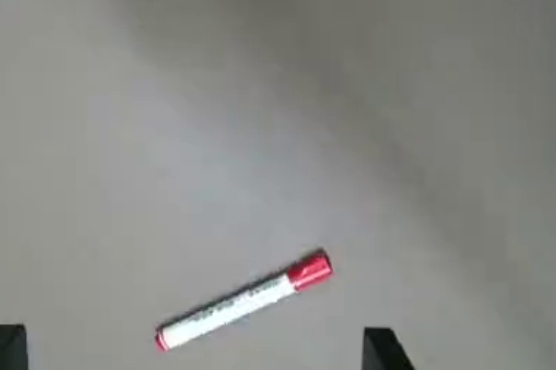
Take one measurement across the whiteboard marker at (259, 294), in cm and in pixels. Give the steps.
Real size ≈ 14.5 cm
Endpoints: (157, 344), (330, 260)
Apparent size = sqrt((330 - 157)^2 + (344 - 260)^2) = 192 px
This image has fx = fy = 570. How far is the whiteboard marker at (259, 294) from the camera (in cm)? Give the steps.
Distance from the camera = focal length * real size / apparent size = 570 * 14.5 / 192 = 43.0 cm
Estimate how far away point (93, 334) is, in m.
0.435
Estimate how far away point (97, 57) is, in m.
0.380
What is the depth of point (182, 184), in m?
0.403
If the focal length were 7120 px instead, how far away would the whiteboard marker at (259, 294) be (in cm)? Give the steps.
Distance from the camera = focal length * real size / apparent size = 7120 * 14.5 / 192 = 537.7 cm
